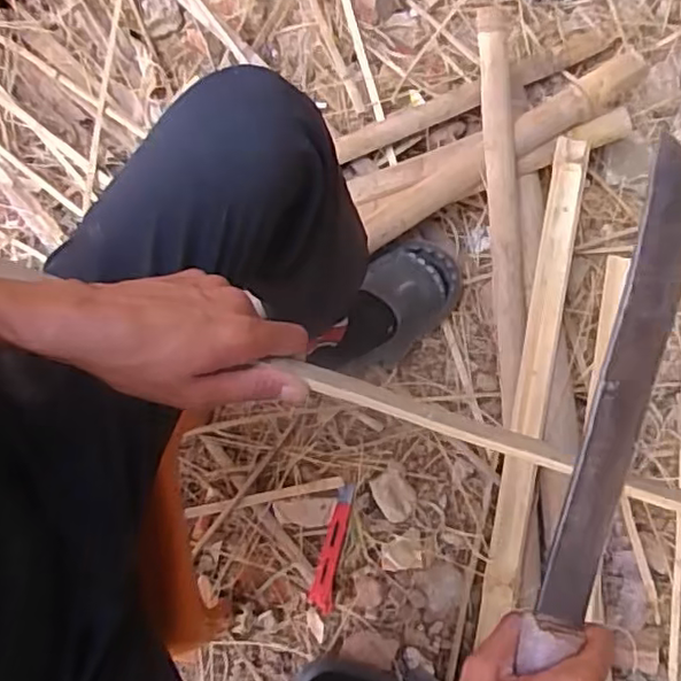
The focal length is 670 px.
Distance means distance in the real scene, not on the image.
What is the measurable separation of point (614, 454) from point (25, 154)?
0.923 meters

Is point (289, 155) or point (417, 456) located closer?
point (289, 155)

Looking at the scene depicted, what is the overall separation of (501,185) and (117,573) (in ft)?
2.237

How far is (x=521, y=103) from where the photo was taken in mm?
977

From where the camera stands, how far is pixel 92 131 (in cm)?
98.6

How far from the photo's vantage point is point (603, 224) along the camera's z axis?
97.9cm

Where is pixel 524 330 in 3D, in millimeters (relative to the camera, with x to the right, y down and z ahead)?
(242, -14, 887)

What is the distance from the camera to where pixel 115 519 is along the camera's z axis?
1.798ft

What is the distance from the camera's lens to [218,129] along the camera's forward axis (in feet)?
1.509

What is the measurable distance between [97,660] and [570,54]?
3.287ft

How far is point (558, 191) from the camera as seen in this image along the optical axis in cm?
87.3

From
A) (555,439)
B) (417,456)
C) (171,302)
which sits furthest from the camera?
(417,456)

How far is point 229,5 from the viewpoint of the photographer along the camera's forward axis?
1012mm

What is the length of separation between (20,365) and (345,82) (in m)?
0.658

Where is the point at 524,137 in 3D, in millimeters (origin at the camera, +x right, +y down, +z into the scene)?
(255, -282, 932)

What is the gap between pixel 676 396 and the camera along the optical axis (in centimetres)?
93.9

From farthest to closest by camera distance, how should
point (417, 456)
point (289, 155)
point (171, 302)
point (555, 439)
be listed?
point (417, 456) > point (555, 439) > point (289, 155) > point (171, 302)

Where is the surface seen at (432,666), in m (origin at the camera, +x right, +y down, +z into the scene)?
(0.117, 0.414, 0.855)

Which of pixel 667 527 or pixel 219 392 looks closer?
pixel 219 392

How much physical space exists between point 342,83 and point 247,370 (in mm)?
718

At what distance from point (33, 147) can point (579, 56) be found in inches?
32.52

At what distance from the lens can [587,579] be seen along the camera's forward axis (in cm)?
39.7
